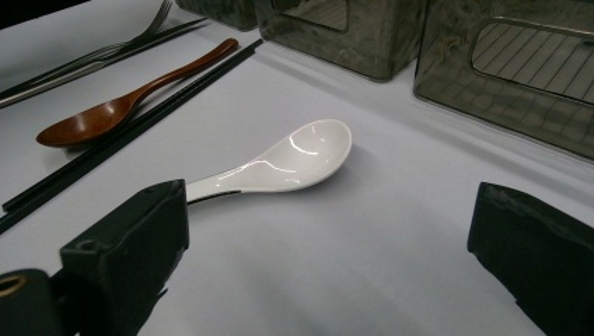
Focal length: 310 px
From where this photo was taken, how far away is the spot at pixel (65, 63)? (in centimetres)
31.5
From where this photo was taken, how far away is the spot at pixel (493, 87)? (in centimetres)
17.2
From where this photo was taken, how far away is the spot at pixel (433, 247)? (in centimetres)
14.0
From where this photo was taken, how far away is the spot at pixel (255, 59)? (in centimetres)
27.9
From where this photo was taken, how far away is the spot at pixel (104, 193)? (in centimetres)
19.1
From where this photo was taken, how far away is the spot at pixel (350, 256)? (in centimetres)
14.2
